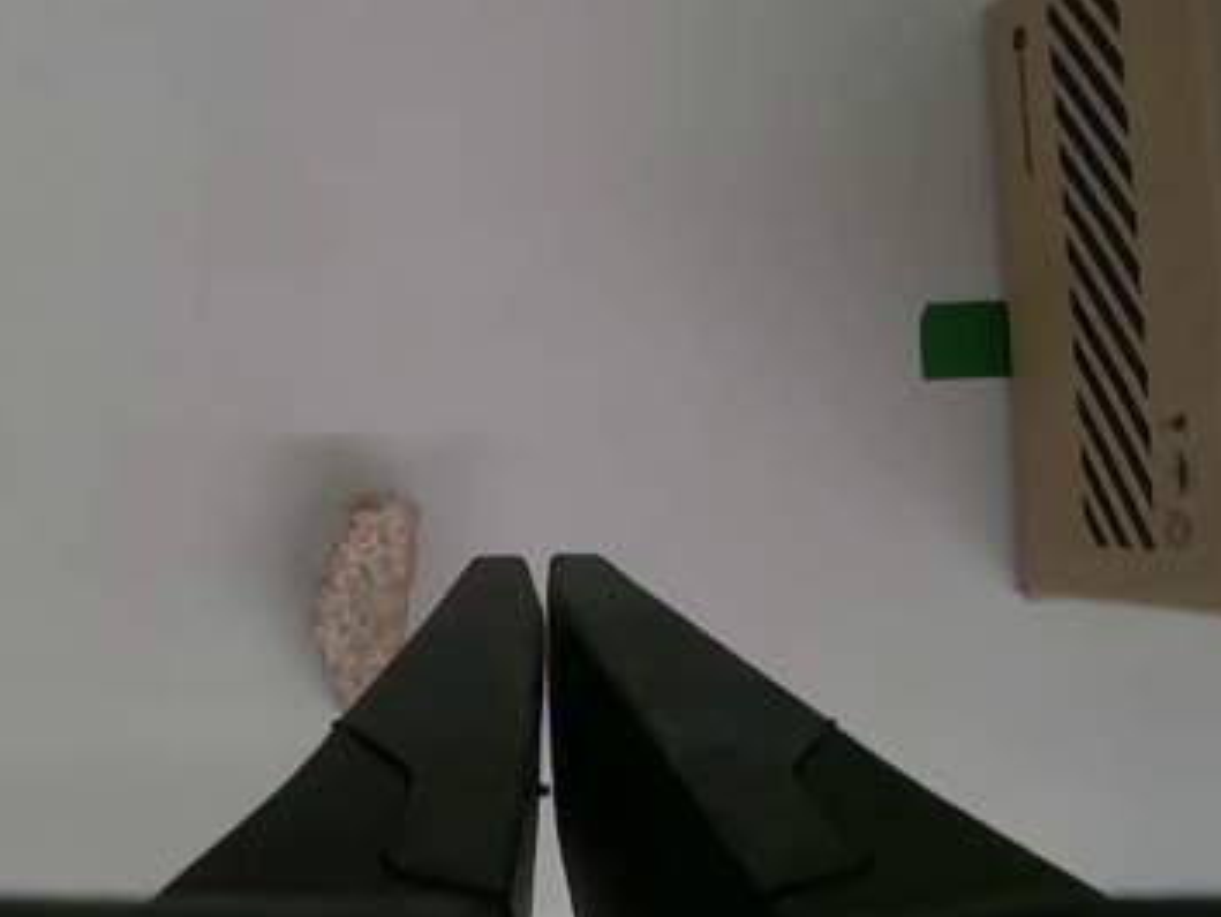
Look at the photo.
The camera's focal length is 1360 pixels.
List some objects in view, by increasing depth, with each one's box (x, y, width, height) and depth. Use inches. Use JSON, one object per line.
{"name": "brown crinkled object", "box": [315, 495, 104, 214], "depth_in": 15.4}
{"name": "green block", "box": [920, 301, 93, 80], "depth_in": 17.5}

